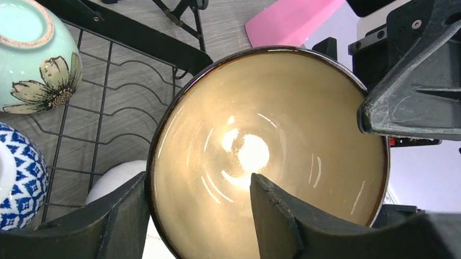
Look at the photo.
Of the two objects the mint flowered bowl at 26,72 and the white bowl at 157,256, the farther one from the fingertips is the mint flowered bowl.
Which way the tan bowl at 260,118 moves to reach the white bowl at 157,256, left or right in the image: left.
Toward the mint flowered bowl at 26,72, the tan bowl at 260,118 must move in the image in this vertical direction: up.
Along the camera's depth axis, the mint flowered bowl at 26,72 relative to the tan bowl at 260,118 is farther.
